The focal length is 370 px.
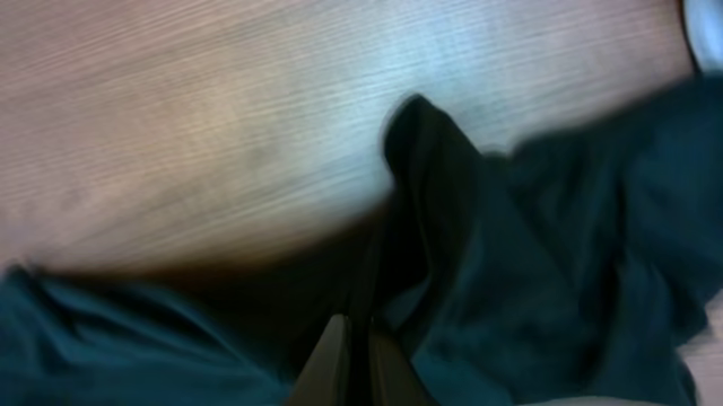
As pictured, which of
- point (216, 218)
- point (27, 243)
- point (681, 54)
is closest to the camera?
point (681, 54)

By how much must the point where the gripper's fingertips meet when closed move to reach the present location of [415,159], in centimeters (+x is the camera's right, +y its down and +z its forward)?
(3.9, -6.4, 15.8)

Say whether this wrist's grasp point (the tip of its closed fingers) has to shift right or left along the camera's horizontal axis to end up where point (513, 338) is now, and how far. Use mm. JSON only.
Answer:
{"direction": "right", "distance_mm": 106}

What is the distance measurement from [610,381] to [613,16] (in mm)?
233

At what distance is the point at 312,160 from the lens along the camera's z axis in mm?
275

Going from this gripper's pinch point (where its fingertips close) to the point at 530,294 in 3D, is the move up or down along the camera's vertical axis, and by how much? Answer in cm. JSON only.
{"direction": "down", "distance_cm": 2.5}

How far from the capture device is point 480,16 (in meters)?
0.236

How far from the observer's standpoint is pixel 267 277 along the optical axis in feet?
0.987

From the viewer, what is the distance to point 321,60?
25.9 centimetres

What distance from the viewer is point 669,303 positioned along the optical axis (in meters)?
0.236

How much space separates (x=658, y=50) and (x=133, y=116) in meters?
0.372

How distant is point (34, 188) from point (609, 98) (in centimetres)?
46.1

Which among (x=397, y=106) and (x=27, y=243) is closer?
(x=397, y=106)

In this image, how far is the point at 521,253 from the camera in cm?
23.6

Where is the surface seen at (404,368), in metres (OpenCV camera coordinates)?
(0.008, 0.030, 0.065)

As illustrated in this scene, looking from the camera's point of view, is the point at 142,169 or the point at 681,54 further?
the point at 142,169

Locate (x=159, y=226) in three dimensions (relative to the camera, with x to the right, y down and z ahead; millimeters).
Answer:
(-168, 21, 308)

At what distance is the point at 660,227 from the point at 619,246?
0.085ft

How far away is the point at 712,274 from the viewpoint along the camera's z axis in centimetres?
23.0

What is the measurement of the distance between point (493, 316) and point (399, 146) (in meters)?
0.130

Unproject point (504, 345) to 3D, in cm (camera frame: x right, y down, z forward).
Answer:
(10.0, 9.9, 24.9)

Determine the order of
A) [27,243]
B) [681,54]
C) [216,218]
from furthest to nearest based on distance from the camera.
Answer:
[27,243] > [216,218] > [681,54]

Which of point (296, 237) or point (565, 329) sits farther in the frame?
point (296, 237)

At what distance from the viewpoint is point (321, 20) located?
0.253m

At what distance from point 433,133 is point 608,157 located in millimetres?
113

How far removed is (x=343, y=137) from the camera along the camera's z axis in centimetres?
26.7

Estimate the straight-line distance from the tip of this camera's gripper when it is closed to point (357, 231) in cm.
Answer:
18.6
